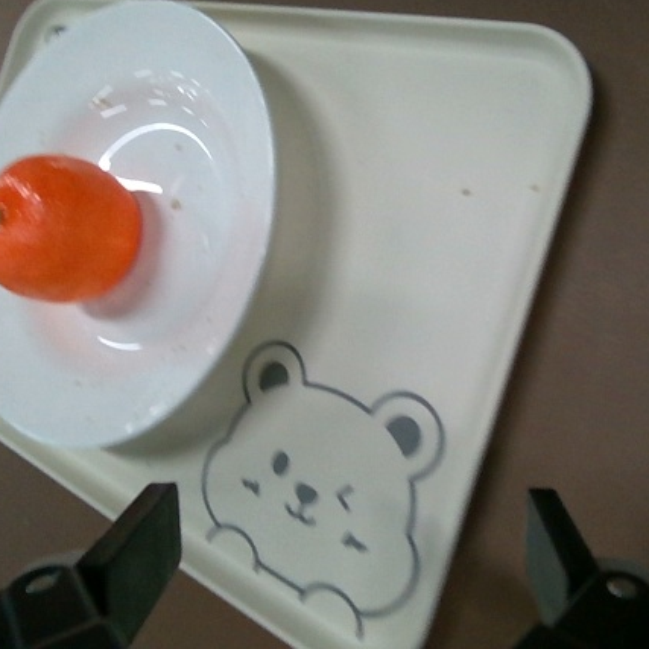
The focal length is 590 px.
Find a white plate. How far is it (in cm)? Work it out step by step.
Pixel: (143, 90)
Edges: (45, 442), (183, 4)
Apparent span = sqrt((183 - 45)^2 + (442 - 4)^2) = 459 px
Real span ≈ 23.8 cm
Depth = focal length * real span / apparent span = 590 * 23.8 / 459 = 30.6 cm
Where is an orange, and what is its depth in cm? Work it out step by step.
Pixel: (60, 237)
Edges: (45, 300), (74, 159)
Apparent span = sqrt((74 - 45)^2 + (300 - 159)^2) = 144 px
Real span ≈ 7.1 cm
Depth = focal length * real span / apparent span = 590 * 7.1 / 144 = 29.1 cm
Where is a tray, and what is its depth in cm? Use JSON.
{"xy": [322, 458], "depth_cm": 25.2}
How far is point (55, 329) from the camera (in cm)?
33.7
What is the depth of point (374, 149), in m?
0.265
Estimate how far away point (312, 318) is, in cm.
26.5
